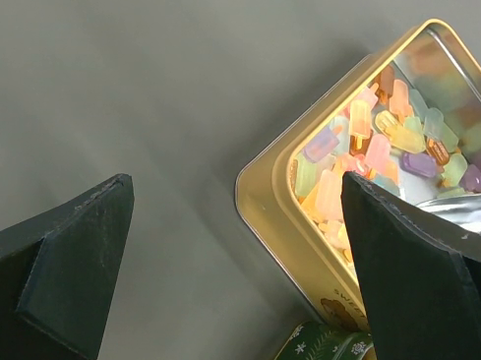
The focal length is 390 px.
- If the hand keeps moving straight where it points, how far until the fingertips are level with the gold tin at [432, 58]? Answer in a sentence.
- I'd say 138 millimeters.
- From the wrist camera, does the gold tin at [432, 58] show up left or right of the gripper? Answer in a sentence.
- For the gold tin at [432, 58], it's right.
